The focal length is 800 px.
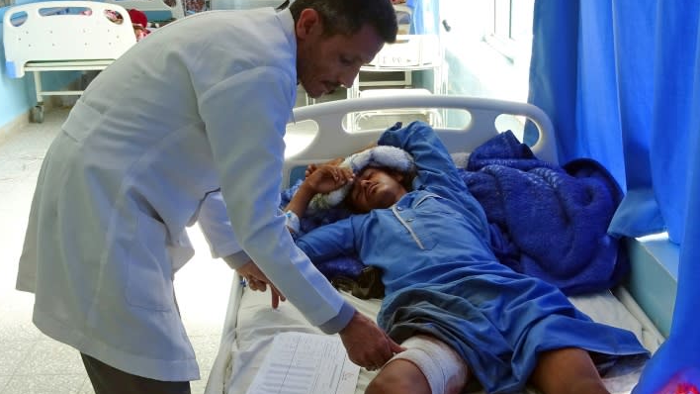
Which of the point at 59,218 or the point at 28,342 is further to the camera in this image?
the point at 28,342

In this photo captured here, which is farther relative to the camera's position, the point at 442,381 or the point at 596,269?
the point at 596,269

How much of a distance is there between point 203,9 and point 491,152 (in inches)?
279

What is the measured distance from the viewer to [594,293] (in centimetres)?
206

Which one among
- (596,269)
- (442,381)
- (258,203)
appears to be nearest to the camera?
(258,203)

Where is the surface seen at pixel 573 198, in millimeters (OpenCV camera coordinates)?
(612, 4, 2181)

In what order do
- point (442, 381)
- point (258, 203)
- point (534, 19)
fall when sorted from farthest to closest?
1. point (534, 19)
2. point (442, 381)
3. point (258, 203)

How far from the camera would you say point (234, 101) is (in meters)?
1.15

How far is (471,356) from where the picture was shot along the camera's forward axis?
162cm

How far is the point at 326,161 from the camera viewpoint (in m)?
2.59

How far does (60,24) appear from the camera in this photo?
17.6ft

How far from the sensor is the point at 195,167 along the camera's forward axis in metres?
1.31

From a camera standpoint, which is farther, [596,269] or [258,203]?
[596,269]

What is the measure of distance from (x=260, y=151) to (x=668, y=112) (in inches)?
37.7

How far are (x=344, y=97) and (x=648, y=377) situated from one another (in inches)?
187

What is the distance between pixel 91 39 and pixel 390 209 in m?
3.86

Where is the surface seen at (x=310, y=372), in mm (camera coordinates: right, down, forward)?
(-83, 374, 1705)

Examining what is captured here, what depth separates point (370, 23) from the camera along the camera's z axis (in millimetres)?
1218

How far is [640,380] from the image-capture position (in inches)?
57.2

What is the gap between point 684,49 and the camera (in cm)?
158

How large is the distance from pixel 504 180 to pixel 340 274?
0.55 meters

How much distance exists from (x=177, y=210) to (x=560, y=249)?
115cm

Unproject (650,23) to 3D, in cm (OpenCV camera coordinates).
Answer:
(69, -40, 183)
